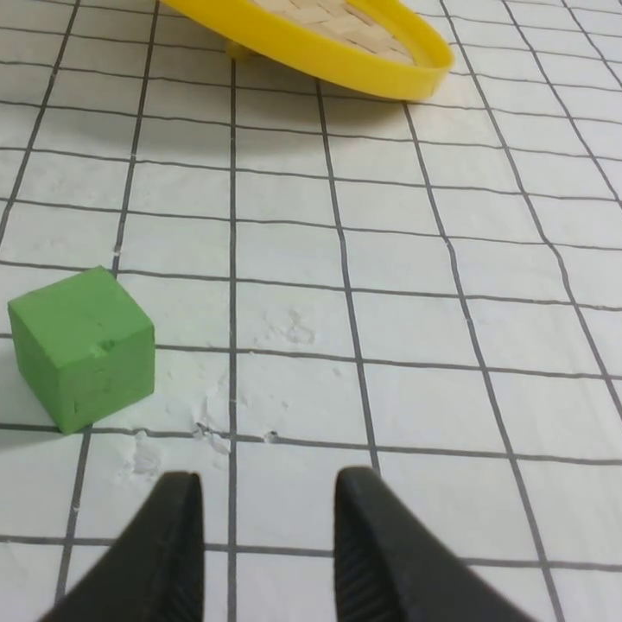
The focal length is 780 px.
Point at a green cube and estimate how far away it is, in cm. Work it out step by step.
Location: (83, 329)
Opposite edges: (55, 284), (117, 410)
Apparent size = sqrt((117 - 55)**2 + (410 - 284)**2) = 140 px
Physical size ~ 4.6 cm
Distance = focal length * physical size / apparent size = 780 * 4.6 / 140 = 25.6 cm
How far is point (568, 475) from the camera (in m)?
0.262
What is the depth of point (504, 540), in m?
0.242
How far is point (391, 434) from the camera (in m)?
0.267
